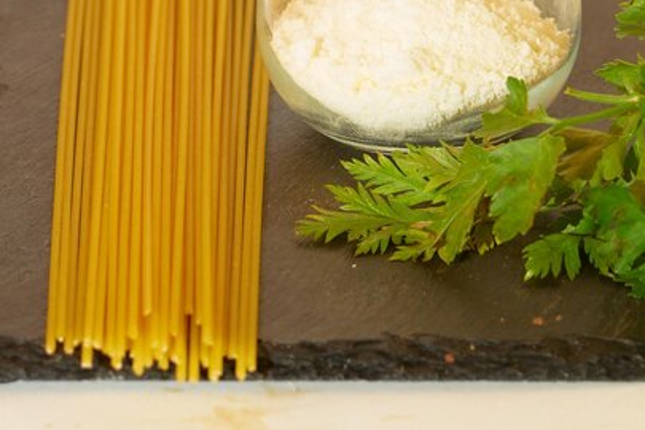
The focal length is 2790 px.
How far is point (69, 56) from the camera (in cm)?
74.2
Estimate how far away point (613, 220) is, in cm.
63.4
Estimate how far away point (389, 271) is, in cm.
65.1
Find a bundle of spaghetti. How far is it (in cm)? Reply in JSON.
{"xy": [160, 148], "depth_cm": 69.1}
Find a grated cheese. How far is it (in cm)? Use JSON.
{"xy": [414, 46], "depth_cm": 67.8}
